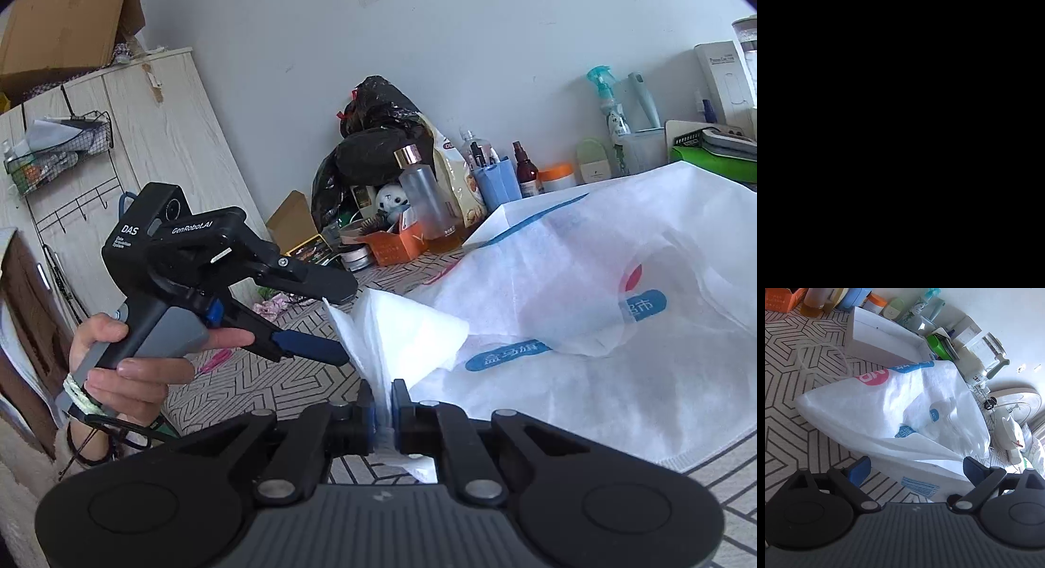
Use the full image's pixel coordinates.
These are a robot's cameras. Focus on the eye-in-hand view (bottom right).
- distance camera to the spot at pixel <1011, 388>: 1135 millimeters
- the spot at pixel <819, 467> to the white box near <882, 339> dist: 366 millimeters
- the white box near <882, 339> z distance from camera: 391 millimeters
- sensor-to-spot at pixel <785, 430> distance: 155 millimeters
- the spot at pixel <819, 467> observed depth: 167 millimeters
